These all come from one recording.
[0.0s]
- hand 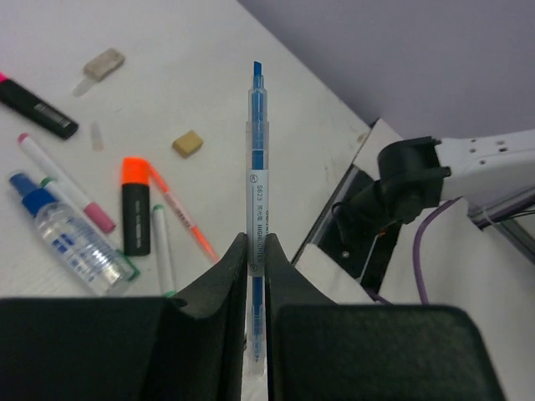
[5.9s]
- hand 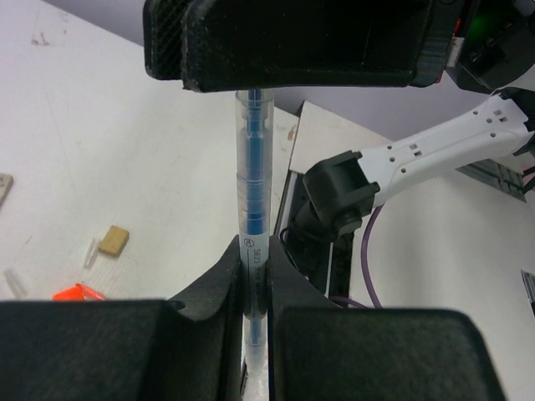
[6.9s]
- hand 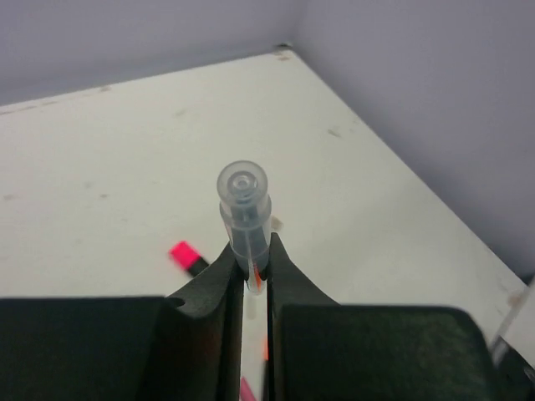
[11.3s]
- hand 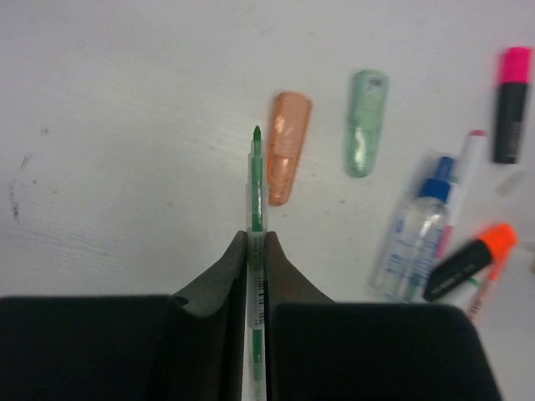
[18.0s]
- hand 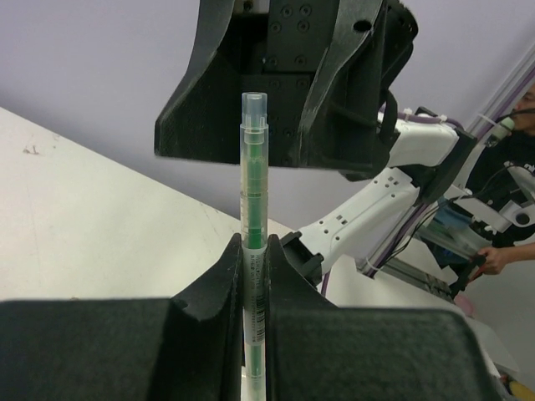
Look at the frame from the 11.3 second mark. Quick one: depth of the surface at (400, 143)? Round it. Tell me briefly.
Depth: 11 inches.
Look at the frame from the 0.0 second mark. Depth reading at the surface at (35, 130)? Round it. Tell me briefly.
Somewhere near 13 inches.
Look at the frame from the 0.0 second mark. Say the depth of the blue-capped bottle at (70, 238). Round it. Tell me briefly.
Somewhere near 11 inches.
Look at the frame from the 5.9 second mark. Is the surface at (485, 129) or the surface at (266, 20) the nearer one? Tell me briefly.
The surface at (266, 20), it seems.
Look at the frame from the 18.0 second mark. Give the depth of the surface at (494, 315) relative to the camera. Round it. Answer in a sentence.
Its depth is about 84 inches.
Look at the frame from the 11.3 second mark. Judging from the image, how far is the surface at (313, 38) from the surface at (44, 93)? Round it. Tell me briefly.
Roughly 8 inches in a straight line.
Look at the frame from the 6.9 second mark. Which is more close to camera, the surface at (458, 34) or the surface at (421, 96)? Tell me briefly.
Should be the surface at (458, 34).
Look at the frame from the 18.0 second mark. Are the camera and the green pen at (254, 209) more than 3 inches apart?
Yes.
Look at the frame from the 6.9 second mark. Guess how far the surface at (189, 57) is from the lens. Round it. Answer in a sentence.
I'd estimate 25 inches.
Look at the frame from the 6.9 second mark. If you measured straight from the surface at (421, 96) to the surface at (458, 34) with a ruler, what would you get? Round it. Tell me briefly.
Straight line: 5 inches.
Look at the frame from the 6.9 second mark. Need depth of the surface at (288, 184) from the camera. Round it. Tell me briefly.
Approximately 21 inches.
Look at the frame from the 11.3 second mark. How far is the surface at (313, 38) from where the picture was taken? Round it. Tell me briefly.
Roughly 10 inches.
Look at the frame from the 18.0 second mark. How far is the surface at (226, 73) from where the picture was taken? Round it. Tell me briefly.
Approximately 6 inches.
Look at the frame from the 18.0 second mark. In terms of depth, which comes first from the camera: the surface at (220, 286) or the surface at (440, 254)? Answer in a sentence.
The closer one is the surface at (220, 286).
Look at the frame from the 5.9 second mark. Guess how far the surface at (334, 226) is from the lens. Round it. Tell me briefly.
Approximately 15 inches.
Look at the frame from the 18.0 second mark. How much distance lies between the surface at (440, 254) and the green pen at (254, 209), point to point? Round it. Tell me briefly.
Somewhere around 52 inches.
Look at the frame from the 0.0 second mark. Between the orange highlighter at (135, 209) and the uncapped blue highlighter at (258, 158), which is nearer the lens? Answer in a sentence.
It's the uncapped blue highlighter.
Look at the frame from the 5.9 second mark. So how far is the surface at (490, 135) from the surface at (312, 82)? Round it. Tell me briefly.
Around 15 inches, point to point.
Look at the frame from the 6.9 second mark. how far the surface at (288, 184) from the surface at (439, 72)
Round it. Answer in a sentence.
They're about 14 inches apart.
